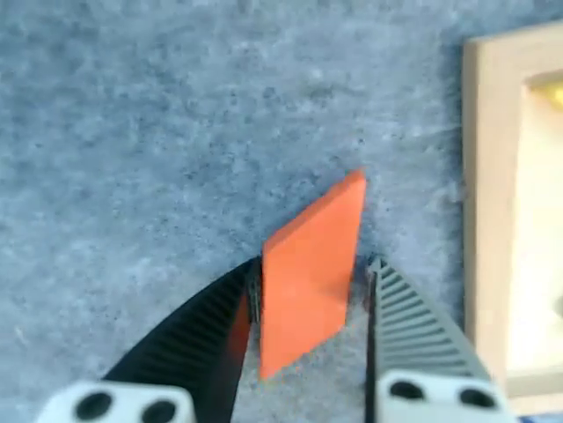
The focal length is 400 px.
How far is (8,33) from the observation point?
92 millimetres

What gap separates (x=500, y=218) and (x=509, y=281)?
2.1 cm

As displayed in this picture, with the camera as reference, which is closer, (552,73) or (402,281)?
(552,73)

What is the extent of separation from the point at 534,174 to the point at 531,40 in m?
0.034

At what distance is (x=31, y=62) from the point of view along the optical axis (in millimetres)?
95

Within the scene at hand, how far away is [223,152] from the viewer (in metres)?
0.103

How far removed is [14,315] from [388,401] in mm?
121

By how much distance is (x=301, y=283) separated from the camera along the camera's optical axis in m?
0.113

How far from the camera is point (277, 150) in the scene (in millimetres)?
103

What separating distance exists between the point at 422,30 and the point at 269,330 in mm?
90

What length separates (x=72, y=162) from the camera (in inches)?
4.16

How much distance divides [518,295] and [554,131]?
49mm

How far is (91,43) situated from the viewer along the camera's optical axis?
92 millimetres

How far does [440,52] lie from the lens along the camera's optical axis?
9.1 cm

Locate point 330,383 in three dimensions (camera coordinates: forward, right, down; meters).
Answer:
(0.140, 0.017, 0.061)

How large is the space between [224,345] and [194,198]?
4.0cm

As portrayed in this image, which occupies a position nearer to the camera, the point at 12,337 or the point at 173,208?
the point at 173,208

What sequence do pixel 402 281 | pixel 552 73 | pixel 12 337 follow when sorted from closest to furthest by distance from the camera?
pixel 552 73
pixel 402 281
pixel 12 337

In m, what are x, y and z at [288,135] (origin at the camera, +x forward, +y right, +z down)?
(0.101, 0.002, -0.019)

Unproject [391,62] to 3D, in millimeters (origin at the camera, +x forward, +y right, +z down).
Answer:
(92, 25, -34)

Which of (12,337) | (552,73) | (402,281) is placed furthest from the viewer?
(12,337)

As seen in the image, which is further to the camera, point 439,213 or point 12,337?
point 12,337

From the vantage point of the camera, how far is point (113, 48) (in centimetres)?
9.3
